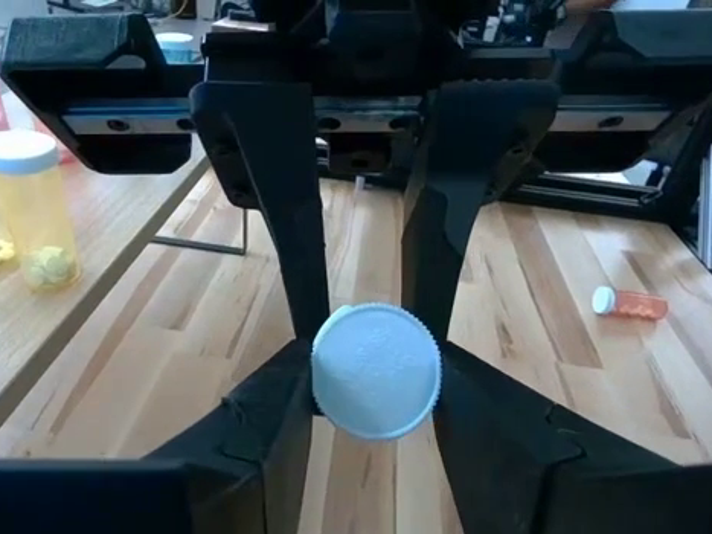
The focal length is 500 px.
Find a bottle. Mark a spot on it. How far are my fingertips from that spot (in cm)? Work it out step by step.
Where the fingertips would meet: pixel (379, 365), depth ≈ 11.0 cm
Bottle: pixel (17, 153), depth ≈ 18.0 cm
Ahead = object depth - fingertip depth = 18.0 - 11.0 = 7.0 cm
Right of the fingertips ≈ -12.6 cm
Down from the fingertips ≈ -6.5 cm
Straight-line distance = √(ahead² + right² + down²) = √(7.0² + (-12.6)² + (-6.5)²) = 15.8 cm
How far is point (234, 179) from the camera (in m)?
0.147
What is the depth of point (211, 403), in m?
0.352
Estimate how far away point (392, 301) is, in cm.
46.7
